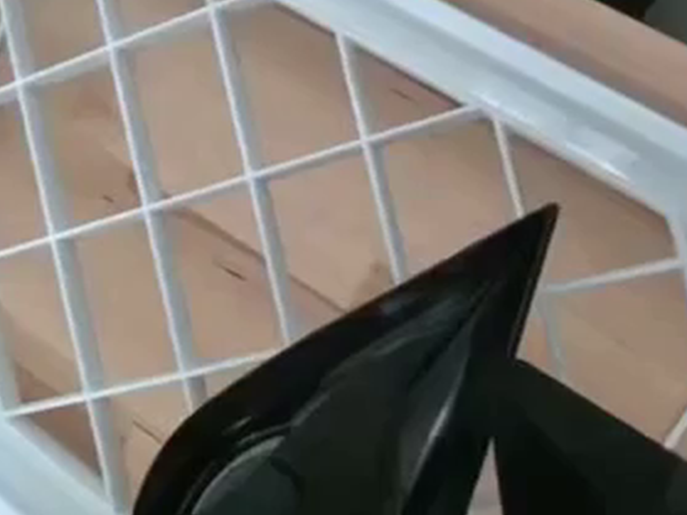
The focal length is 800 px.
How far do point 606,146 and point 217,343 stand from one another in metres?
0.23

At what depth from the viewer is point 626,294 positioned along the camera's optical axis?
0.28 metres

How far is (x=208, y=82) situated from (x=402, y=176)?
9.7 centimetres

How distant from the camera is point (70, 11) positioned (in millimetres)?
369

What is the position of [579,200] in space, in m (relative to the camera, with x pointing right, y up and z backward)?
(0.085, 0.020, -0.285)

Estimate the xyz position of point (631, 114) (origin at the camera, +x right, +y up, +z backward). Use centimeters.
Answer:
(4.8, 2.4, -13.1)

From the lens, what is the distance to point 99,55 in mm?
185

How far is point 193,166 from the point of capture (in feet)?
1.14

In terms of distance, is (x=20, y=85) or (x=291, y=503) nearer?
(x=291, y=503)

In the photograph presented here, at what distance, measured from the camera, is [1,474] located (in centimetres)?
18.2

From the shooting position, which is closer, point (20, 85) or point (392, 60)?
point (392, 60)

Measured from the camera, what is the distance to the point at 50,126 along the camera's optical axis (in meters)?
0.37

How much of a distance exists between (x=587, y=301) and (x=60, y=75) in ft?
0.64

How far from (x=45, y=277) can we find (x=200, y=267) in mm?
83

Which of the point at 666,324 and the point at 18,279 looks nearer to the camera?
the point at 666,324

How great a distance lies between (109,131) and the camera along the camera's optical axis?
0.36 metres

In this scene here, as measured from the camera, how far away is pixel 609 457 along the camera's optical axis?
2.95 inches

